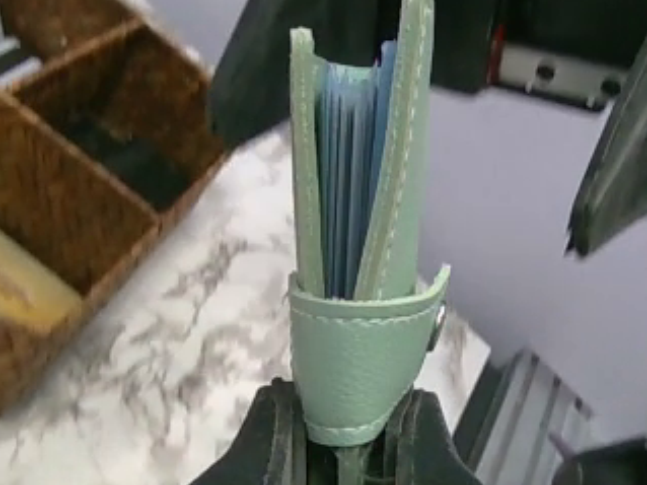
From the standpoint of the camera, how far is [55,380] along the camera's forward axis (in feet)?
1.310

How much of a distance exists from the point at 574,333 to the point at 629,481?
1.031 ft

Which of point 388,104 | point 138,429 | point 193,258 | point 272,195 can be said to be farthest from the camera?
point 272,195

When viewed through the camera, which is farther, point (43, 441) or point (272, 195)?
point (272, 195)

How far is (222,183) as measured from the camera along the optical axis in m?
0.605

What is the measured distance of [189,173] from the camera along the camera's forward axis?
558 millimetres

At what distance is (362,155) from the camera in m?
0.118

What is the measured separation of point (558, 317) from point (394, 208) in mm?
619

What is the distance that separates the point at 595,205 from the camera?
15.2 centimetres

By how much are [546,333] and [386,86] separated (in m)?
0.628

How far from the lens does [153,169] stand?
0.544 metres

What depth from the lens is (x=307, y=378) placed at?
119mm

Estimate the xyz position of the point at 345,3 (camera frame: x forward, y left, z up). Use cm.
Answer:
(22.7, -0.7, 6.6)

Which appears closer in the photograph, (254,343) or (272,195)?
(254,343)

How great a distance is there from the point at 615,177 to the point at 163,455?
31.5 cm

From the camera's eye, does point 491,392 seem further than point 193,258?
Yes

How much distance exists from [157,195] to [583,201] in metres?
0.408

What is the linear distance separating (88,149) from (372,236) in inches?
17.47

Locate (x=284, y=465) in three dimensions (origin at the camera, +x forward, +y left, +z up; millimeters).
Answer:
(102, 5, -29)

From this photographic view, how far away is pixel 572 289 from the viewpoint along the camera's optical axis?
0.682 metres

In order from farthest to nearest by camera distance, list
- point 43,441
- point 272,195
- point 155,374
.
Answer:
point 272,195 > point 155,374 > point 43,441

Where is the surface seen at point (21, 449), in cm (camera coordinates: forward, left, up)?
(36.3, 13.6, -9.4)

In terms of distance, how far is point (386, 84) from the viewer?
0.116 meters
